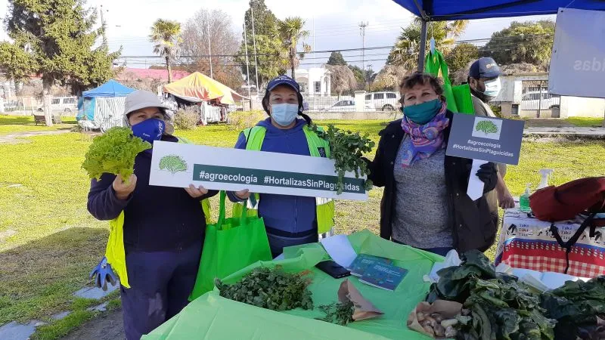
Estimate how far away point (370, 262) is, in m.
2.400
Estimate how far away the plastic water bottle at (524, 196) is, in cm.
424.6
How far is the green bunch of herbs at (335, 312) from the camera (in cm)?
183.4
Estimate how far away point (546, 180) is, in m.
4.324
